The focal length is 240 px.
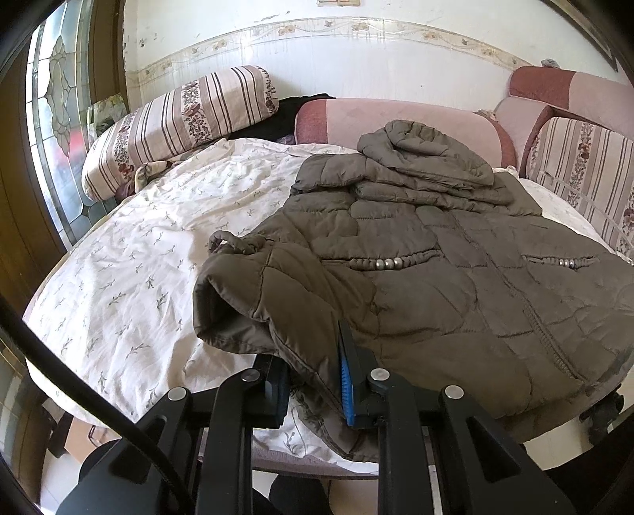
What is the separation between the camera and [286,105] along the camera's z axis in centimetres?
75.6

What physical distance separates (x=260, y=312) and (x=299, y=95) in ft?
3.44

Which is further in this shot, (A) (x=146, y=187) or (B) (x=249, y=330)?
(A) (x=146, y=187)

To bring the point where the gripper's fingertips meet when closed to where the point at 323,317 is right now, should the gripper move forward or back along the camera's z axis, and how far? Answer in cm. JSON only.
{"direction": "back", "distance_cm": 2.7}

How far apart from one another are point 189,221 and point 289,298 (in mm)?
362

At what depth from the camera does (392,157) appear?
0.39 metres

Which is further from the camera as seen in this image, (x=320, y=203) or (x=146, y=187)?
(x=146, y=187)

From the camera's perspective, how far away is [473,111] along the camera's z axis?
0.78 meters

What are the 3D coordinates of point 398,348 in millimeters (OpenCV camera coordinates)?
(58, 58, 157)

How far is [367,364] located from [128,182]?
0.88m

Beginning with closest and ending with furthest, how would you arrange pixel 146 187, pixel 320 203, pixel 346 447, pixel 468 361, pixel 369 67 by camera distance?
pixel 346 447 < pixel 468 361 < pixel 320 203 < pixel 146 187 < pixel 369 67

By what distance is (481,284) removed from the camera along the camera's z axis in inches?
7.80

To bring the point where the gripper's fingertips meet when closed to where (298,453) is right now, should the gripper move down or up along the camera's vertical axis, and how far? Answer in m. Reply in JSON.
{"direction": "down", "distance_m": 0.098}

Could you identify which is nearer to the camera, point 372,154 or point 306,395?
point 306,395

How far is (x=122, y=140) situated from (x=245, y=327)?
900 millimetres

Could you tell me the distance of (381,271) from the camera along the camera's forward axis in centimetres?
22.3

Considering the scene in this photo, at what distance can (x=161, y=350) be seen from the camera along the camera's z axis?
0.17 metres

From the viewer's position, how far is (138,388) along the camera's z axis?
0.478 ft

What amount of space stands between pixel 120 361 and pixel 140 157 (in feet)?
2.39

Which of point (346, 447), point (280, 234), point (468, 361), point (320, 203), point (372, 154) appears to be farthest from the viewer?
point (372, 154)

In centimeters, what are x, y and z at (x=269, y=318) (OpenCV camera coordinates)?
(-1.7, 2.0, 9.1)

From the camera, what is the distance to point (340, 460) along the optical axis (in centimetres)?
12.9

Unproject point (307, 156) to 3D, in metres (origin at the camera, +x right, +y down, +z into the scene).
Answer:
(-0.024, -0.323, 0.677)

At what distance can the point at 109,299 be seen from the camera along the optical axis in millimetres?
223

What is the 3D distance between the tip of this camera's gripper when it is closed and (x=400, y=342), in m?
0.07

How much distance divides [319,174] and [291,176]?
186 millimetres

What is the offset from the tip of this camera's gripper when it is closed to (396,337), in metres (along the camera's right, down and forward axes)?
(0.059, 0.018, 0.034)
